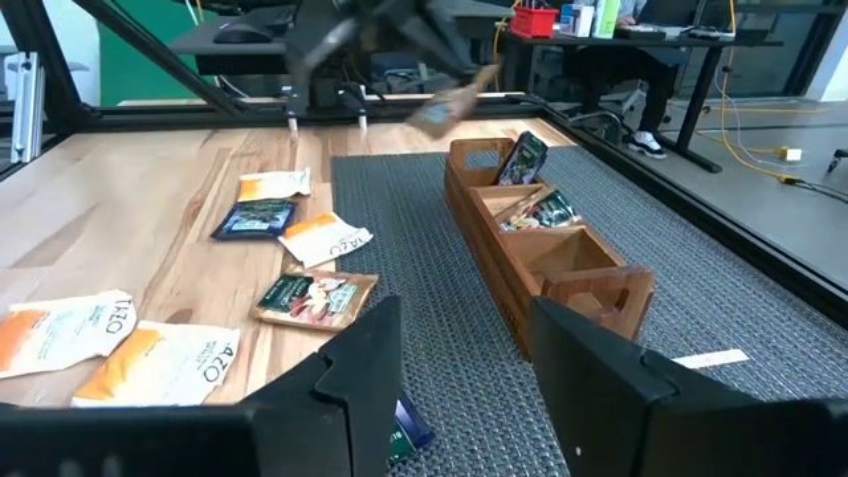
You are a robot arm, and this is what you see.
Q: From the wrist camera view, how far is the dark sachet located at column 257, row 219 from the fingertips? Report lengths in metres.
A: roughly 0.356 metres
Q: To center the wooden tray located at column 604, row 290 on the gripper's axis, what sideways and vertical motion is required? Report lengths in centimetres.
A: right 9.5 centimetres; down 6.4 centimetres
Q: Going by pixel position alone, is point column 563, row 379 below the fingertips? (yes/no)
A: yes
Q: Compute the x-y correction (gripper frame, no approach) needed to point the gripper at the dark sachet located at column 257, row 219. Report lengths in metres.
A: left 0.179 metres; down 0.071 metres
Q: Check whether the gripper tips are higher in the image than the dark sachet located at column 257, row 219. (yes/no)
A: no
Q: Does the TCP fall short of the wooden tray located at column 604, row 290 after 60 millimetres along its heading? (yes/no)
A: yes
